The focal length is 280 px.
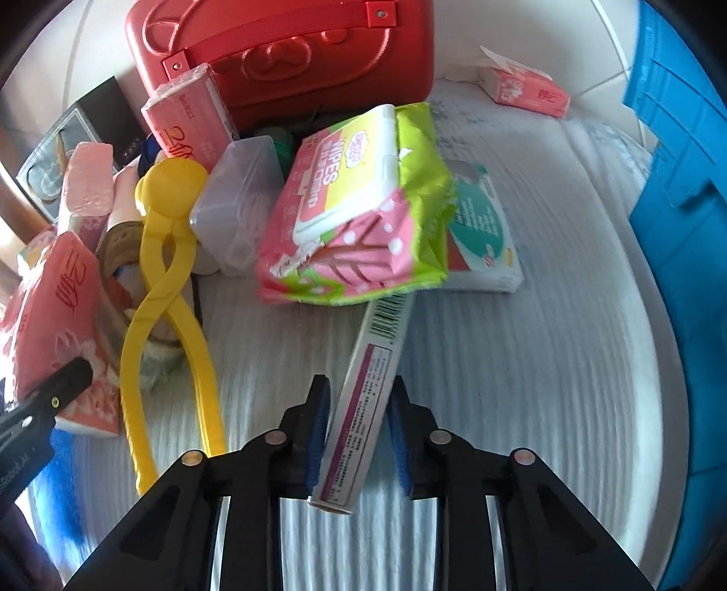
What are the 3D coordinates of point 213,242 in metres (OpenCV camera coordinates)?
(-0.076, -0.036, 0.132)

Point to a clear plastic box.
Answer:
(236,200)

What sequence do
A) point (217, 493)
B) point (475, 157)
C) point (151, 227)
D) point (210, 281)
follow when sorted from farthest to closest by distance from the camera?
point (475, 157) → point (210, 281) → point (151, 227) → point (217, 493)

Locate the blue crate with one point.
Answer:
(682, 191)

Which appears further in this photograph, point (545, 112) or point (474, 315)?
point (545, 112)

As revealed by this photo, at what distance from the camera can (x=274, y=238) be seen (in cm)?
13.6

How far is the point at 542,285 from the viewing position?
142mm

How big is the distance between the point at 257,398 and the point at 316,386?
46mm

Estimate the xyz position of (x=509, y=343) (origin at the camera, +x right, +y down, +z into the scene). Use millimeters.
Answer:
(79, 17, 130)

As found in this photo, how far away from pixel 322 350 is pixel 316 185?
8.3 centimetres

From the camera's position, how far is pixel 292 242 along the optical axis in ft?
0.412

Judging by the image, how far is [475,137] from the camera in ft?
0.712

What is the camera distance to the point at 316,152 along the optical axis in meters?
0.148

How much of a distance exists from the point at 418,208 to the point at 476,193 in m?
0.091

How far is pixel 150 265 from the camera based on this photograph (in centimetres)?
11.3

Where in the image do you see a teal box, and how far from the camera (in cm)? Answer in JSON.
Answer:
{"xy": [482, 237], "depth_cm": 13.8}

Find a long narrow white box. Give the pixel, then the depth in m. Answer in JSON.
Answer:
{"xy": [368, 400], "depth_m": 0.102}

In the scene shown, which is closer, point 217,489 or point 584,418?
point 217,489

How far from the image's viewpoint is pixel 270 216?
0.148 metres

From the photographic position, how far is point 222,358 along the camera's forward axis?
5.58 inches

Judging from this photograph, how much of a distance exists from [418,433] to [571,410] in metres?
0.099
